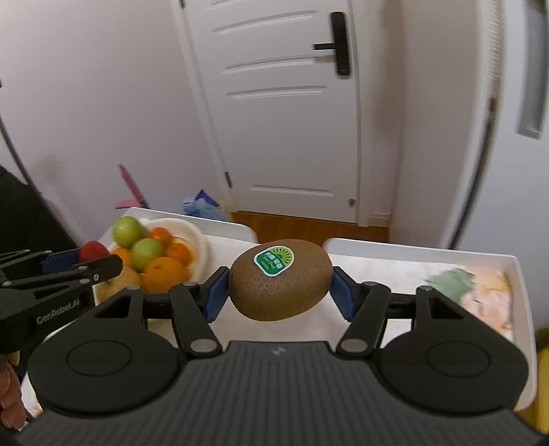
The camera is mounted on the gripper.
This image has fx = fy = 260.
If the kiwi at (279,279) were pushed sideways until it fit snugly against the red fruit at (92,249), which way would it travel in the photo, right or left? left
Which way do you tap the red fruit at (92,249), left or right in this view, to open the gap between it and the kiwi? left
